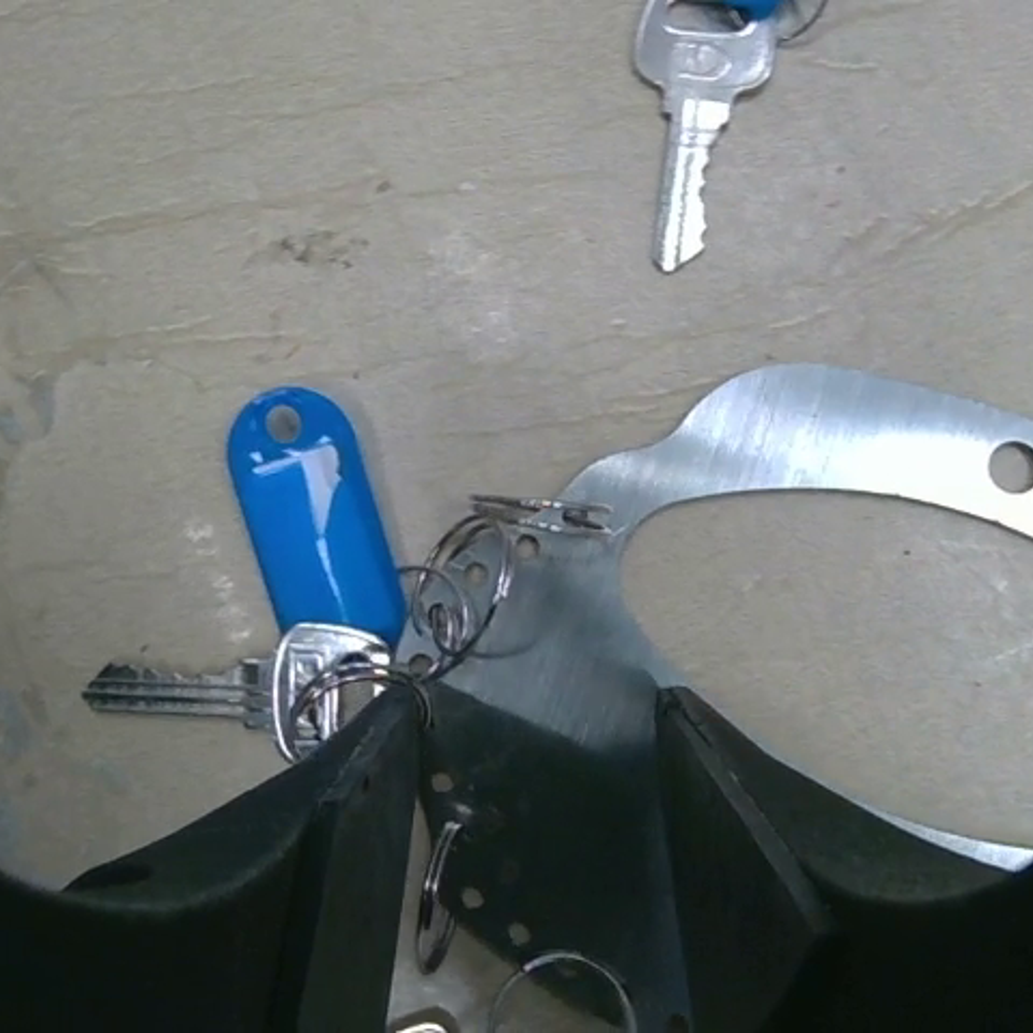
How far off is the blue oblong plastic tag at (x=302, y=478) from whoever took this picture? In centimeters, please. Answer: 15.7 cm, roughly.
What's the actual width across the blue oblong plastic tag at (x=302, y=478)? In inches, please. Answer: I'd say 0.8 in.
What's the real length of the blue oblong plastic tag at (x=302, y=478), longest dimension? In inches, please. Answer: 1.7 in or so.
